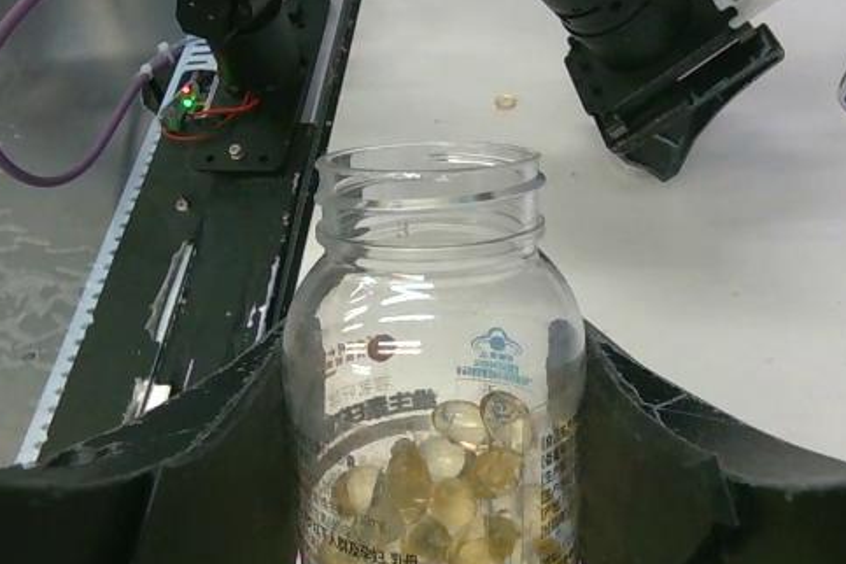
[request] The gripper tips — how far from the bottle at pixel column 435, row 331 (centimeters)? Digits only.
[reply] 5.0
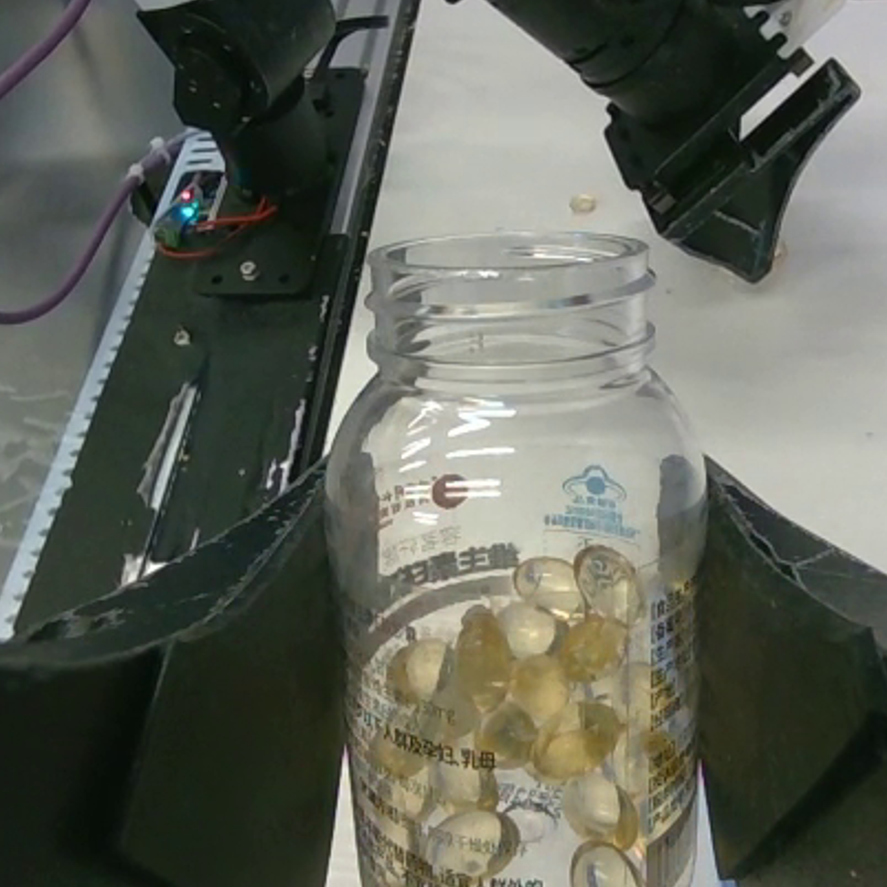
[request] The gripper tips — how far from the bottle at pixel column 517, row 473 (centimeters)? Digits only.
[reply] 5.1
